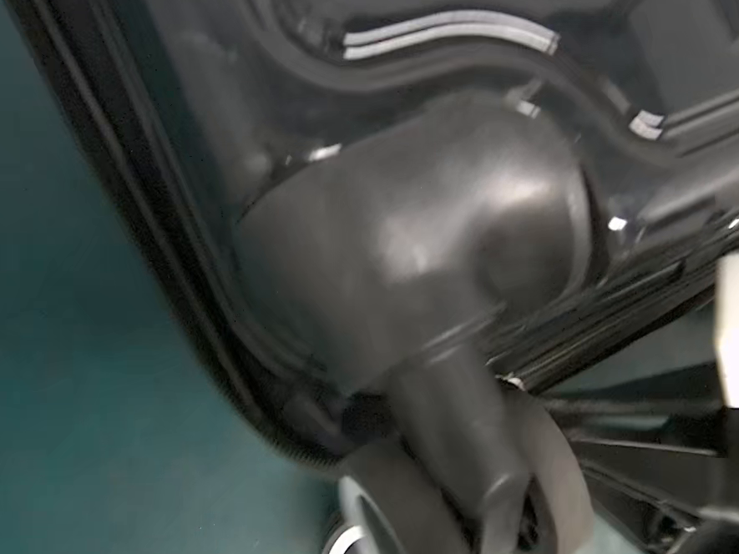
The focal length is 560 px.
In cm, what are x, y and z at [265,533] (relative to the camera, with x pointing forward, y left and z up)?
(30.2, 5.2, -12.6)

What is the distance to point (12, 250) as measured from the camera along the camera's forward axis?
1.075ft

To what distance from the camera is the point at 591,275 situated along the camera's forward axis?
13.8cm

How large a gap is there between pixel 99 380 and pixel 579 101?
27.2 cm

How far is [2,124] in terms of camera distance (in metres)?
0.34

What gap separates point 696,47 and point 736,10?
2.1 centimetres

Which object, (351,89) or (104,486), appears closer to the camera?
(351,89)

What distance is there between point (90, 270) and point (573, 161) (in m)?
0.27

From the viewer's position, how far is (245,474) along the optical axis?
12.17 inches

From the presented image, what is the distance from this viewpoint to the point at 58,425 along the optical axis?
1.010ft

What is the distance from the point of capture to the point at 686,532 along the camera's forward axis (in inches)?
6.70

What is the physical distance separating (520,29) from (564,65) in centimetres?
1.3

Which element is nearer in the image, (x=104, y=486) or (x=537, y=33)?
(x=537, y=33)

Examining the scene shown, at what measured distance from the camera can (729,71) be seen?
14.6 centimetres

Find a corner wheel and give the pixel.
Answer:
[463,529]

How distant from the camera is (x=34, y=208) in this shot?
1.096ft

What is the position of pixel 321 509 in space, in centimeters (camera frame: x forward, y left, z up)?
(30.8, 2.4, -11.8)

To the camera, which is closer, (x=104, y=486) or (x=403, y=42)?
(x=403, y=42)
